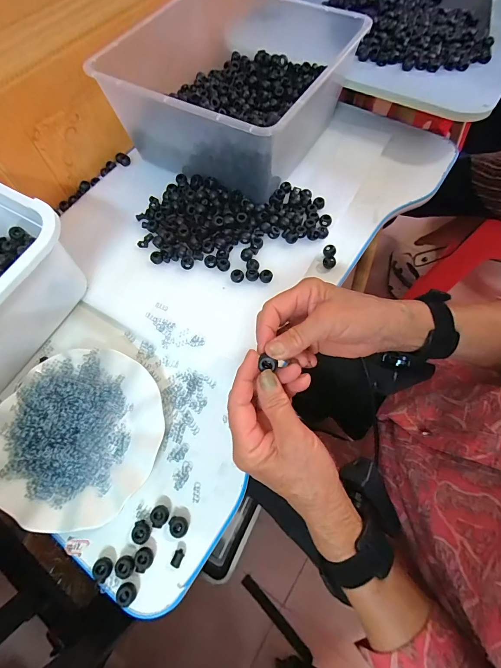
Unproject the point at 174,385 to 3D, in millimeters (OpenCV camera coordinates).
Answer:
(-91, 61, 395)

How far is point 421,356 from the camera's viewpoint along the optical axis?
0.330m

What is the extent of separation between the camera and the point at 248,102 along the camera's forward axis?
0.547 metres

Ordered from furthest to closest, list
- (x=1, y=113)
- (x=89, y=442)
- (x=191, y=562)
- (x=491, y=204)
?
(x=491, y=204)
(x=1, y=113)
(x=89, y=442)
(x=191, y=562)

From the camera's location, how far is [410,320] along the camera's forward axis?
0.977ft

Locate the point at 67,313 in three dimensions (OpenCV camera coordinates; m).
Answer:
(-0.245, -0.028, 0.435)

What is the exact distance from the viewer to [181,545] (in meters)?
0.327

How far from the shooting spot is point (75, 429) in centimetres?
35.4

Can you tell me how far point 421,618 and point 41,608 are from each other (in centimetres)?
43.1

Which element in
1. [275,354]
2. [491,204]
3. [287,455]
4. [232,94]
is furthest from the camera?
[491,204]

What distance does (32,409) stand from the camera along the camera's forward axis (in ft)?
1.160

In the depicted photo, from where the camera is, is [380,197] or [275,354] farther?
[380,197]

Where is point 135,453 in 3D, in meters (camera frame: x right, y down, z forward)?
(-0.124, 0.127, 0.355)

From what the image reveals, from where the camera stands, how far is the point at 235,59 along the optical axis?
57.0 cm

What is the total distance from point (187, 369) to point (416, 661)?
314mm

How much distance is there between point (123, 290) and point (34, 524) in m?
0.276

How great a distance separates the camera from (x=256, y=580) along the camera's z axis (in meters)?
0.857

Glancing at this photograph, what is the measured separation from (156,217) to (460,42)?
60.3 centimetres

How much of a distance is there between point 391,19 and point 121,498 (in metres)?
0.882

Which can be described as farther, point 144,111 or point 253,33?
point 253,33

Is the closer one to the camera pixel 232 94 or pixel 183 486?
pixel 183 486

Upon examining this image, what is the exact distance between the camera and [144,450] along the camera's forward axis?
35.5cm

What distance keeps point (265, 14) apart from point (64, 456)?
0.733 meters
